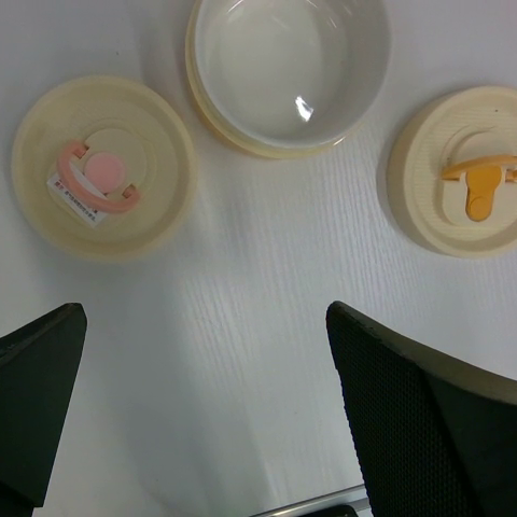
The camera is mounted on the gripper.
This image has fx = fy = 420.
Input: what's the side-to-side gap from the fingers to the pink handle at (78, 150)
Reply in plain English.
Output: Seen from the wrist camera, the pink handle at (78, 150) is offset from the fingertips by 7.7 centimeters left.
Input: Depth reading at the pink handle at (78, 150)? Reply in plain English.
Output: Along the camera's viewing axis, the pink handle at (78, 150) is 25.8 centimeters out.
